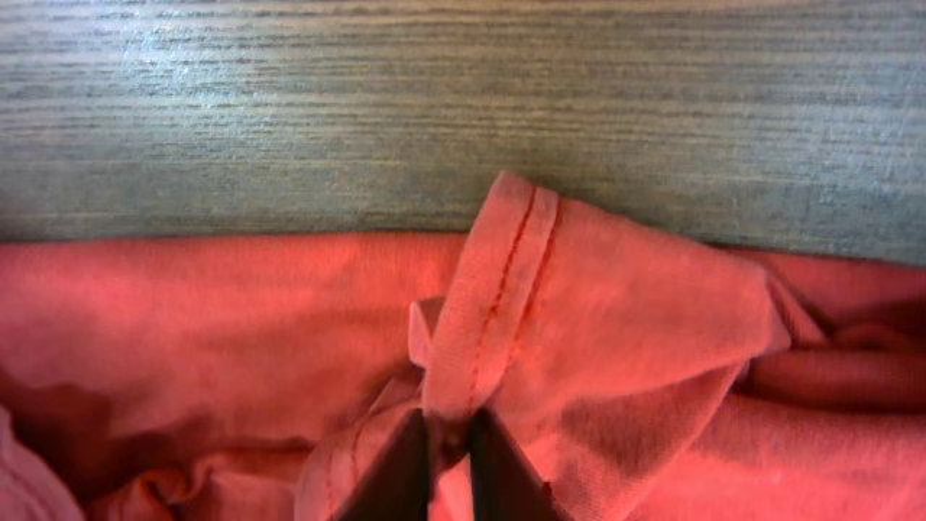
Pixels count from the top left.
the red cloth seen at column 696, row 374 range from camera - 4.2 inches
end effector line-up move for the red cloth - Right by 2.1 inches, up by 0.1 inches
